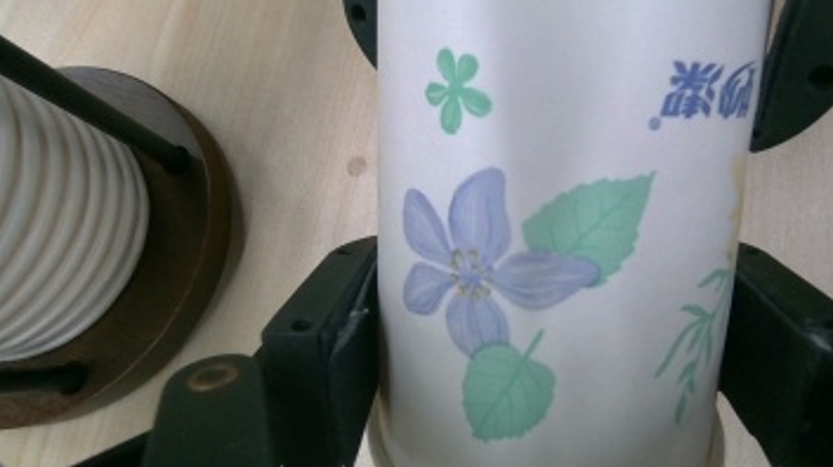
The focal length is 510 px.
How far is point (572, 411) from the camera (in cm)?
5.8
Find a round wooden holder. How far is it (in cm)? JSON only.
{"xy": [123, 350], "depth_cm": 13.6}
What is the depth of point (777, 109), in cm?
6.3
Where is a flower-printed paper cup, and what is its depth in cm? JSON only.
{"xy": [572, 64], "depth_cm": 4.9}
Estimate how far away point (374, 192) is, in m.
0.155
